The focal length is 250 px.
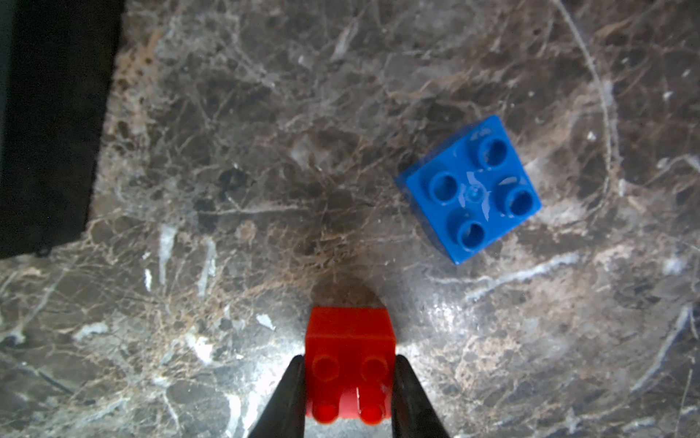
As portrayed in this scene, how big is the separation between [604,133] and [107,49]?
0.177 m

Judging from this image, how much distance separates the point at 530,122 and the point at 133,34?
0.143 metres

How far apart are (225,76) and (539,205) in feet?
0.365

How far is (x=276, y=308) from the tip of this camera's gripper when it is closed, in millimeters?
36

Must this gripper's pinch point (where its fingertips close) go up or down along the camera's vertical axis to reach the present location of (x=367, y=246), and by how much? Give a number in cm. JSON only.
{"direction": "up", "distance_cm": 4.2}

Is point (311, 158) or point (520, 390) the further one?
point (520, 390)

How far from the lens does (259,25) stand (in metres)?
0.084

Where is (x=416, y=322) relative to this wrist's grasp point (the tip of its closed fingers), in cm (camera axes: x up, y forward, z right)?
(1.1, 1.0, 2.9)

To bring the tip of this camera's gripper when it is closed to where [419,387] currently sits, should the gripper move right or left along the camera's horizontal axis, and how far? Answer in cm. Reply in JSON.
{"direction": "right", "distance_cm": 2.1}

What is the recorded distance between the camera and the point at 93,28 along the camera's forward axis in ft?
0.250

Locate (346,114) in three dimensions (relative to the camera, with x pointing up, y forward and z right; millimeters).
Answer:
(37, 89, 0)

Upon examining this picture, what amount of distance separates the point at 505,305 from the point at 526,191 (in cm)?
5.3

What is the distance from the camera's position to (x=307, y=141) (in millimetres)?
91

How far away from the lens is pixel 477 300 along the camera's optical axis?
4.08 inches

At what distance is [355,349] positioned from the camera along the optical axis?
8.4 cm

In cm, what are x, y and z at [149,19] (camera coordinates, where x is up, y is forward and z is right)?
(6.4, 8.3, -6.6)

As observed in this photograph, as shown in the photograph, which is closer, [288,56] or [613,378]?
[288,56]

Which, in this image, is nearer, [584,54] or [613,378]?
[584,54]

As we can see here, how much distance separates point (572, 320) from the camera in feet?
0.347

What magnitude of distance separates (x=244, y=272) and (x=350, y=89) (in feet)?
0.253

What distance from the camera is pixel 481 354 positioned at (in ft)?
0.356

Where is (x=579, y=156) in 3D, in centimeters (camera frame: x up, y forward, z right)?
(2.4, 9.3, 8.8)

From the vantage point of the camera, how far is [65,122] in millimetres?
77

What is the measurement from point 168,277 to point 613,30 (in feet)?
0.607

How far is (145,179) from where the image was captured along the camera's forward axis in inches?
3.67
